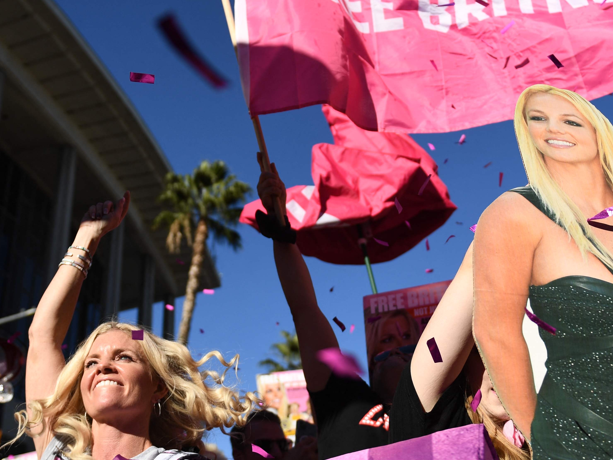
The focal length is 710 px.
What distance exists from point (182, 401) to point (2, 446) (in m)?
0.79

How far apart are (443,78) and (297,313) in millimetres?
1613

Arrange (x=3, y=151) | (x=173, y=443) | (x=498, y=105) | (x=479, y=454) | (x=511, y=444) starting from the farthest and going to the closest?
1. (x=3, y=151)
2. (x=498, y=105)
3. (x=173, y=443)
4. (x=511, y=444)
5. (x=479, y=454)

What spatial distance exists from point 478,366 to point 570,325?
1.60ft

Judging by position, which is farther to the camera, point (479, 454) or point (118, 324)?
point (118, 324)

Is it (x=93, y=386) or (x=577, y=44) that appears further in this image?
(x=577, y=44)

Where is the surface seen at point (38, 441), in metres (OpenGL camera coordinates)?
(-1.05, -0.83, -2.72)

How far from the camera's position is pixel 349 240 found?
17.0 feet

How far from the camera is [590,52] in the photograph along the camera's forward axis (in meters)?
3.56

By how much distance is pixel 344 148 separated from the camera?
5101 millimetres

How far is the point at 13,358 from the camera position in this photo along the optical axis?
27.2 feet

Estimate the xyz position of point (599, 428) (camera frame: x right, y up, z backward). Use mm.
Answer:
(724, -493, -1800)

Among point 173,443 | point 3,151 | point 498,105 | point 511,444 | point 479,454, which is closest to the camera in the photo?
point 479,454

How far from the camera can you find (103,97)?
29.1m

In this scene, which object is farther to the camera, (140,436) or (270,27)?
(270,27)

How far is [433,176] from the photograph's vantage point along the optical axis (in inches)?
208

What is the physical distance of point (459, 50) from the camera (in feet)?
12.2

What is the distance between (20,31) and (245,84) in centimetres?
2510

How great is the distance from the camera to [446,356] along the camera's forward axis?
6.91 feet

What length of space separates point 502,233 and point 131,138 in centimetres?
3105

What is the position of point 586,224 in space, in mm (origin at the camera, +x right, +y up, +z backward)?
(811, 17, -2106)

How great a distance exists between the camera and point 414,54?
12.3 ft

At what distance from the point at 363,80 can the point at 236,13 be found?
2.45ft
